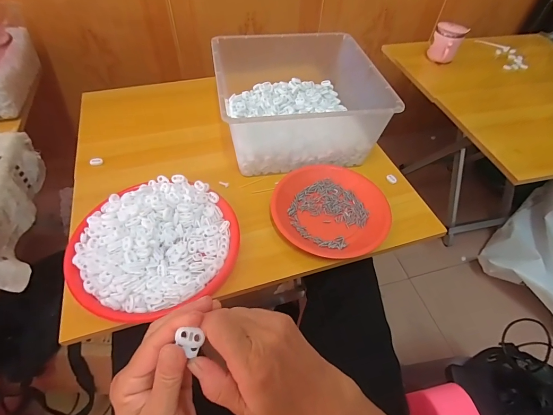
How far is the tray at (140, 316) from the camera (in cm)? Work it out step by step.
Endpoints: (64, 258), (237, 258)
True size: about 26.2 cm
Apparent size = 237 - 64 = 173 px
Focal length: about 310 px
Distance from the camera = focal length * true size / apparent size = 310 * 26.2 / 173 = 46.9 cm
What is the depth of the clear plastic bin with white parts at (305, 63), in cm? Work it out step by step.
Endpoints: (219, 103), (404, 105)
True size: about 37.0 cm
Apparent size = sqrt((404 - 219)^2 + (105 - 103)^2) = 185 px
Distance from the camera = focal length * true size / apparent size = 310 * 37.0 / 185 = 62.0 cm
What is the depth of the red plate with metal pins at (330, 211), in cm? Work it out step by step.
Endpoints: (270, 211), (391, 211)
True size: about 20.8 cm
Apparent size = 391 - 270 = 121 px
Distance from the camera = focal length * true size / apparent size = 310 * 20.8 / 121 = 53.3 cm
